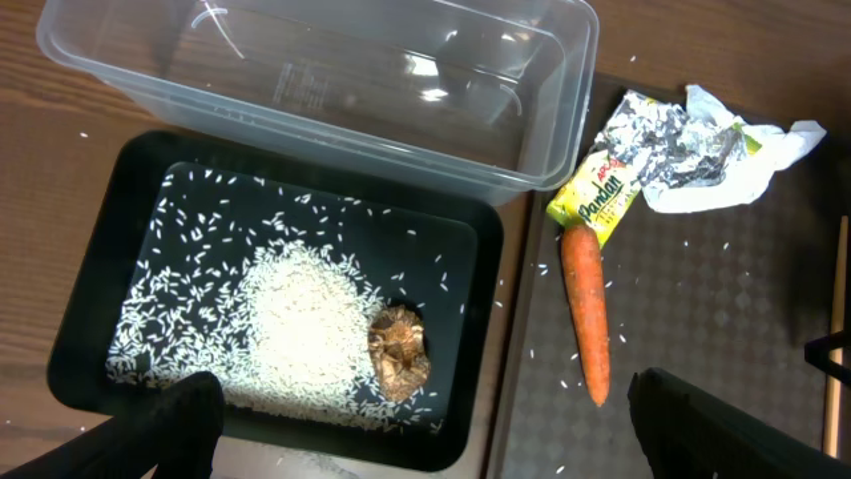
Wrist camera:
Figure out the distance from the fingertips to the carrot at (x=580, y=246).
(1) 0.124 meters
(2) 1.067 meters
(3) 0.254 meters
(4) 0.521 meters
3
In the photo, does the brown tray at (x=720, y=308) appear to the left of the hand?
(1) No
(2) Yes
1
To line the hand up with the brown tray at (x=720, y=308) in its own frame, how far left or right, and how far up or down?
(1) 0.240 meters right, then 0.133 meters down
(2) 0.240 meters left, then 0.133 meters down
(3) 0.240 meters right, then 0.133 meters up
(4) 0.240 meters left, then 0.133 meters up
1
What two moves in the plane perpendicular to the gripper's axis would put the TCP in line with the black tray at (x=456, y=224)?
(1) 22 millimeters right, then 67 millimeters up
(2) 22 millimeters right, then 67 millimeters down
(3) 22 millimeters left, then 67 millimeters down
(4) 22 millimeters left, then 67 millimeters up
2
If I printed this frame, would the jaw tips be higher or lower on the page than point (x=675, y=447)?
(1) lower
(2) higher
2
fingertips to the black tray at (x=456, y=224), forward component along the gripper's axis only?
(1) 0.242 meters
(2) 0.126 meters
1
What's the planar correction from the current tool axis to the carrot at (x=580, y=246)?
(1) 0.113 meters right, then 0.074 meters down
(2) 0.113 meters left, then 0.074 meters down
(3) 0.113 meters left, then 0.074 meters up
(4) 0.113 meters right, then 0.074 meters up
1
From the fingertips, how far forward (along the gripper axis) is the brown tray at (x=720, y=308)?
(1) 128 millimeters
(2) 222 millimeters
2
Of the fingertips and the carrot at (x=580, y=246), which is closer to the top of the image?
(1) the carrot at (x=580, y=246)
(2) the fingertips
1
